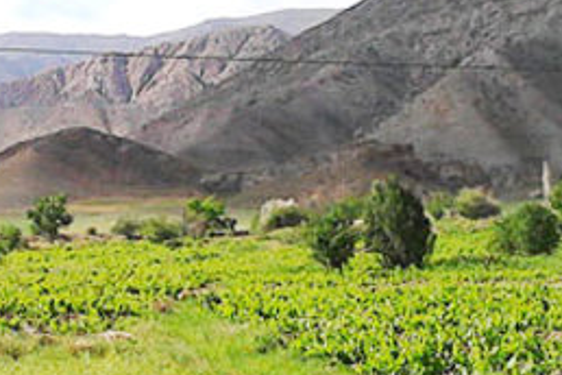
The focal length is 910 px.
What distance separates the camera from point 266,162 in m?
75.8

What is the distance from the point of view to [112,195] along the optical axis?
7107 centimetres

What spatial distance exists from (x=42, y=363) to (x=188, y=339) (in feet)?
9.83

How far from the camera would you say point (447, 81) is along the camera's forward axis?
74.5 m

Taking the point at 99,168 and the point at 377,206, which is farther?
the point at 99,168

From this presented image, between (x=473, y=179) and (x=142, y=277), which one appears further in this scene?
(x=473, y=179)

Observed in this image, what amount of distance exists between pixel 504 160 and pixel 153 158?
93.8 feet

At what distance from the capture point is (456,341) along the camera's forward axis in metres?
11.7

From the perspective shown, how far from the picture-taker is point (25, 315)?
16031 mm

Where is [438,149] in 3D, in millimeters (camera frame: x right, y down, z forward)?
(11417, -2836, 68415)

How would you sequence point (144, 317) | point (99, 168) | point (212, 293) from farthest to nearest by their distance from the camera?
1. point (99, 168)
2. point (212, 293)
3. point (144, 317)

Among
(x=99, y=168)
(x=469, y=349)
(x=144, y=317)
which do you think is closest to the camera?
(x=469, y=349)

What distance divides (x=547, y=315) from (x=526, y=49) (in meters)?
66.3

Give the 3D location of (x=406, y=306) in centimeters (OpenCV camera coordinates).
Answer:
(202, 194, 1541)

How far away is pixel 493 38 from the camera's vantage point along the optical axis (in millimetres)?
80544

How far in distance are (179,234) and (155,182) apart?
32.3 m

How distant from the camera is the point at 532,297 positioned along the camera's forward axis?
16.7 meters

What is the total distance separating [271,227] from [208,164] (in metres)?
35.9

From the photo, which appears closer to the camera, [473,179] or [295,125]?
[473,179]

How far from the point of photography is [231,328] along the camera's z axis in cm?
1453

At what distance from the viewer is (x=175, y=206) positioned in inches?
2504

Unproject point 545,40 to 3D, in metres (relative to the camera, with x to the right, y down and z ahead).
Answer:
(21.90, -12.35, 78.71)

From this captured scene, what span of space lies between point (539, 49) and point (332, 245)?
58.9 metres
